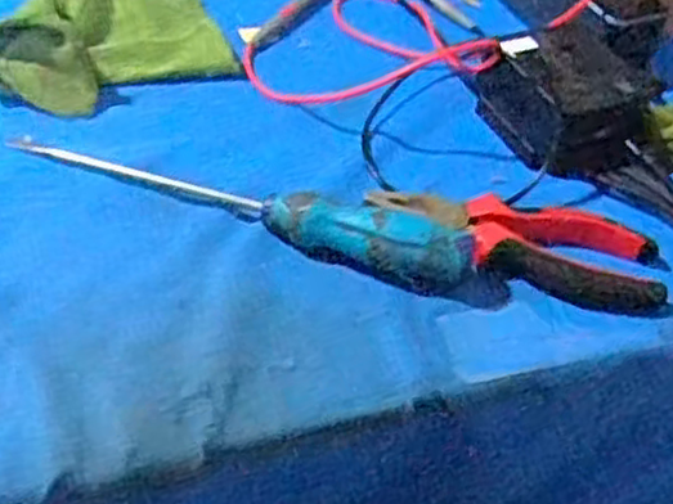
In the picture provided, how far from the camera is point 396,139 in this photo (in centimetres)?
56.2

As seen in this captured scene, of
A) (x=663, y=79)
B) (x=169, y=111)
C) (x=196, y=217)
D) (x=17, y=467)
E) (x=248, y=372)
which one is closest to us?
(x=17, y=467)

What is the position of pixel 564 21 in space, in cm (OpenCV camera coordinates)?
(14.3, -14.5, 59.5)

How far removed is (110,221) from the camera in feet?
1.58

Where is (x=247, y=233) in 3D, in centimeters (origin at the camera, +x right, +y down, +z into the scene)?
(-4.5, -0.9, 48.3)

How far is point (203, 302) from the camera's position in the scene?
450 mm

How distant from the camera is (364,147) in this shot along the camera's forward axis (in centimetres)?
54.7

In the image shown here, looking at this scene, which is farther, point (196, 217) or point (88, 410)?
point (196, 217)

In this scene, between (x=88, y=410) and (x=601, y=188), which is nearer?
(x=88, y=410)

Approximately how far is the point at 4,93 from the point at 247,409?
9.67 inches

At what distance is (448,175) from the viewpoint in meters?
0.56

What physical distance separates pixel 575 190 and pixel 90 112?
0.931 feet

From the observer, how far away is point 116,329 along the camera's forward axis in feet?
1.42

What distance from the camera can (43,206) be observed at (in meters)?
0.48

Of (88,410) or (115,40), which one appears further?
(115,40)

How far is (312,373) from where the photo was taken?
43.5 centimetres

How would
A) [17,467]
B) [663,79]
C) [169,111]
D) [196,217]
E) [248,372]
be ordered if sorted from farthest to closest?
1. [663,79]
2. [169,111]
3. [196,217]
4. [248,372]
5. [17,467]

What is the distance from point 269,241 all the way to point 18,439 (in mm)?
157

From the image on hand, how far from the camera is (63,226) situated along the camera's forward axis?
0.47 meters

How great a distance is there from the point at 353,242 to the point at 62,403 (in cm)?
15.7

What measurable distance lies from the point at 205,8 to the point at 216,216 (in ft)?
0.64

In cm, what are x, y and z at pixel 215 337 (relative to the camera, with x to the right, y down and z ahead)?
(-5.5, 3.9, 43.6)

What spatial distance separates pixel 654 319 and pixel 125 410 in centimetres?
27.0
